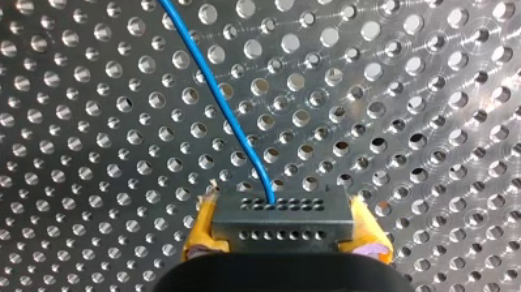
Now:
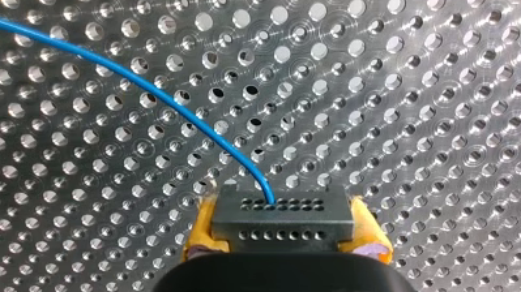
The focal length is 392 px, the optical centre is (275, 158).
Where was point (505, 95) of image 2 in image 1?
out of view
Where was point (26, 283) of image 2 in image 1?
out of view
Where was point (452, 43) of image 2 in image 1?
out of view
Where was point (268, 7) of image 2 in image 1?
out of view
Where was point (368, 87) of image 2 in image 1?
out of view
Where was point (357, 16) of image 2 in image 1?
out of view
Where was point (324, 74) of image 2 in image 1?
out of view
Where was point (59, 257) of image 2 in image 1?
out of view
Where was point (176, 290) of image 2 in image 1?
on the gripper
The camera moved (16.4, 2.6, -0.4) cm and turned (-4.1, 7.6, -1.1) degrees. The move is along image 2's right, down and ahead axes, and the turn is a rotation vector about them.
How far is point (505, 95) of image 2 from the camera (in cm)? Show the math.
Same point in image 1: out of view, so can't triangulate
Depth: about 22.2 cm
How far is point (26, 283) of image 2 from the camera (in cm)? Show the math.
Same point in image 1: out of view, so can't triangulate
Depth: about 29.5 cm
